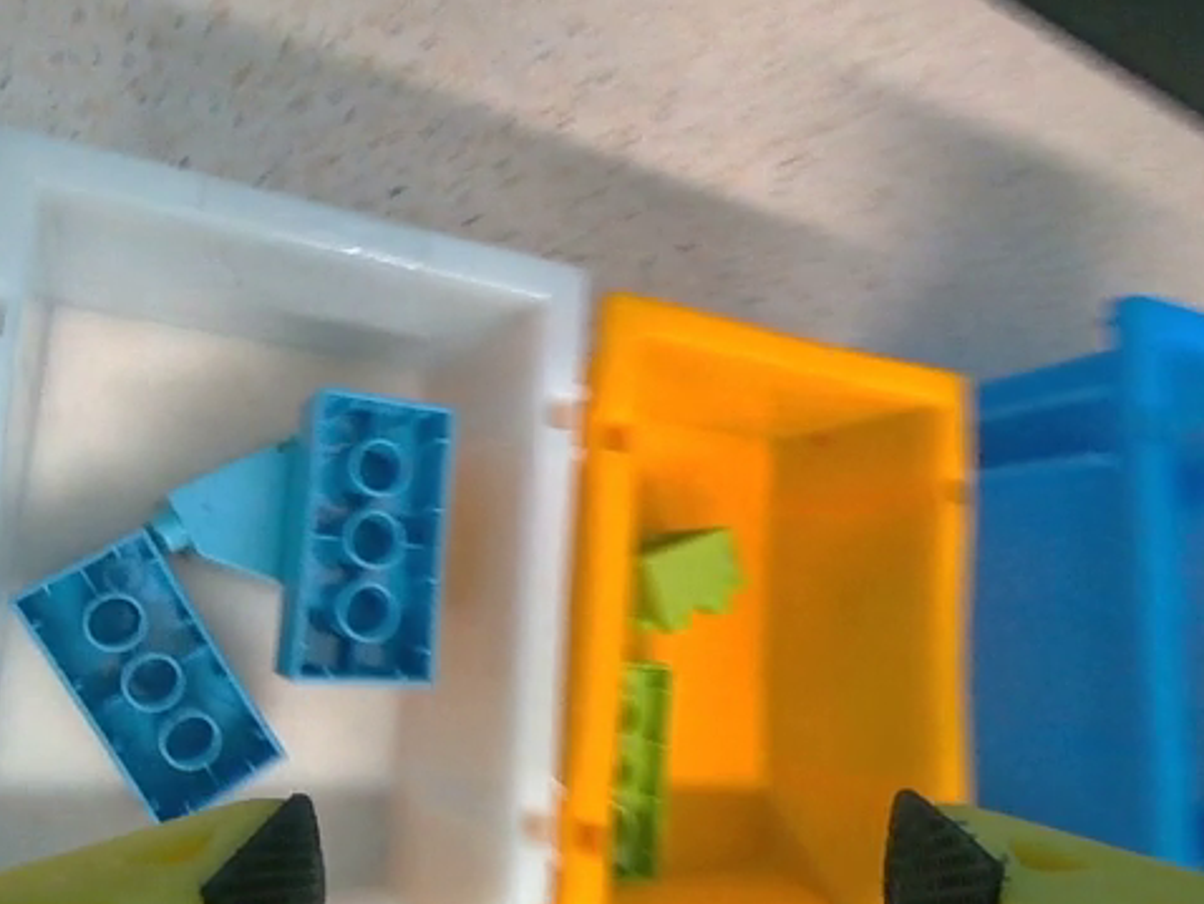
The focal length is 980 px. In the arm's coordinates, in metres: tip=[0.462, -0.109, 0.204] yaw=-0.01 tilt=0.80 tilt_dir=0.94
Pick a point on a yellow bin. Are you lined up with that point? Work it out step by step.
Yellow bin: at (895, 645)
Spot straight below the gripper: (259, 724)
Offset right in the image ≈ 0.170 m
Offset up in the image ≈ 0.020 m
Image right, in the arm's axes = (cos(yaw), sin(yaw)) = (cos(-0.01), sin(-0.01)) = (1.000, -0.010)
Image up, in the arm's axes = (-sin(yaw), cos(yaw)) = (0.010, 1.000)
Move = offset right * image right + offset up * image up = 0.170 * (1.000, -0.010) + 0.020 * (0.010, 1.000) = (0.170, 0.018) m
New position = tip + move = (0.462, -0.109) + (0.170, 0.018) = (0.632, -0.091) m
Distance to move = sqrt(0.170^2 + 0.018^2) = 0.171 m
Lined up (within 0.02 m)? 0.171 >= 0.02, so no
